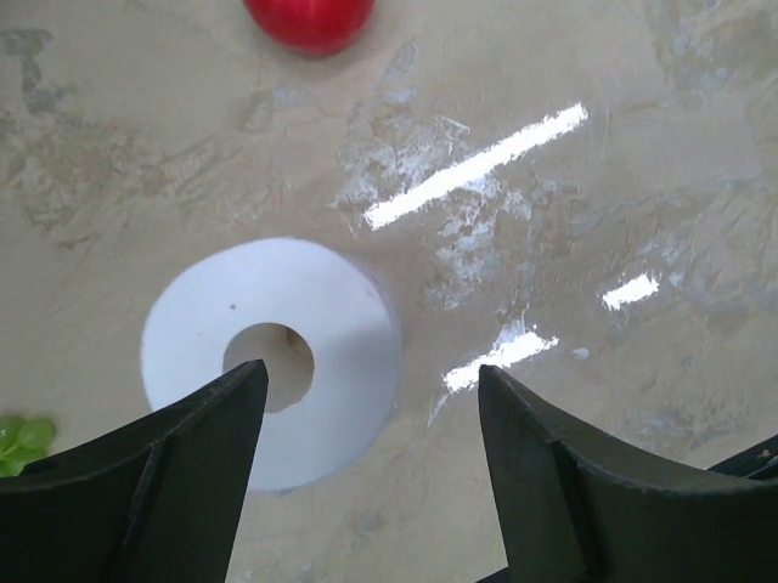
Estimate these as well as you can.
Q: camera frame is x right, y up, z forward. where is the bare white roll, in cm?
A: (-4.1, 0.4, 19.5)
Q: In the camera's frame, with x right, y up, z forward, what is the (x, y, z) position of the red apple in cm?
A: (-4.4, 14.4, 25.3)
